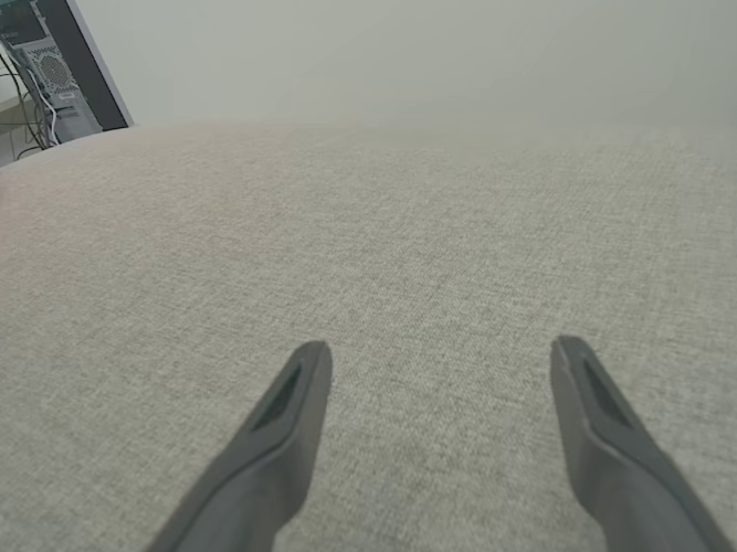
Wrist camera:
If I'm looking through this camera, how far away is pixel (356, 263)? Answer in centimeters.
19.1

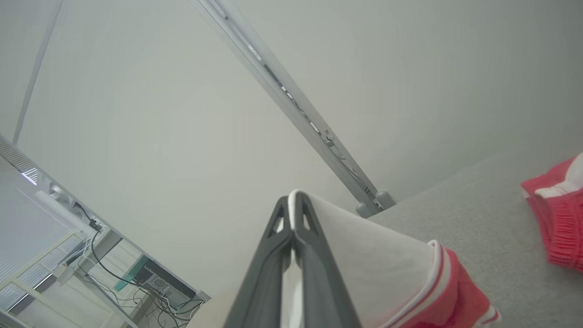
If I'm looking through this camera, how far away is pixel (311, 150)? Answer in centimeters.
67.8

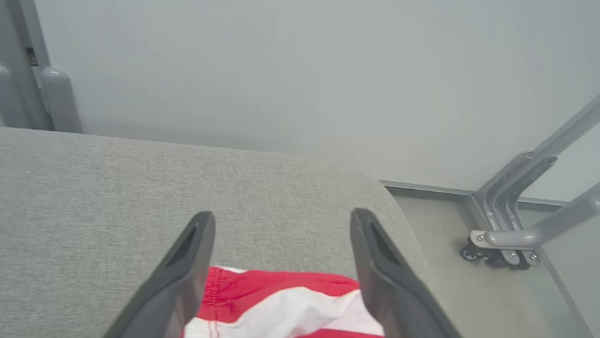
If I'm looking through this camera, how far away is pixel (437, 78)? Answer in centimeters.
60.4

